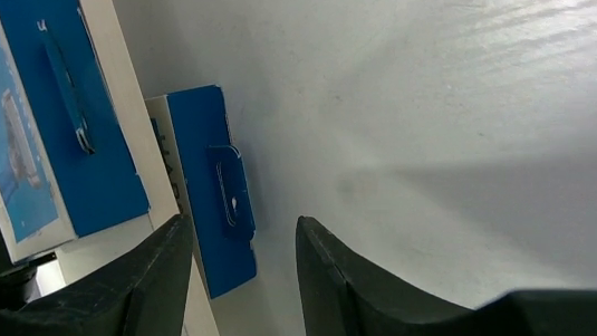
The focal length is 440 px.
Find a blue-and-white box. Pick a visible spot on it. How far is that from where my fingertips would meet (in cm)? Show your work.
Where the fingertips would meet: pixel (235, 217), depth ≈ 14.9 cm
Blue-and-white box: pixel (205, 168), depth ≈ 23.3 cm
Ahead = object depth − fingertip depth = 23.3 − 14.9 = 8.4 cm
Right of the fingertips ≈ -1.7 cm
Down from the fingertips ≈ -1.5 cm
Distance = √(ahead² + right² + down²) = √(8.4² + (-1.7)² + (-1.5)²) = 8.7 cm
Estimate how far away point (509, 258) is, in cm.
14.1
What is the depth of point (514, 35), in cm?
12.4
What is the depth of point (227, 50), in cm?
22.2
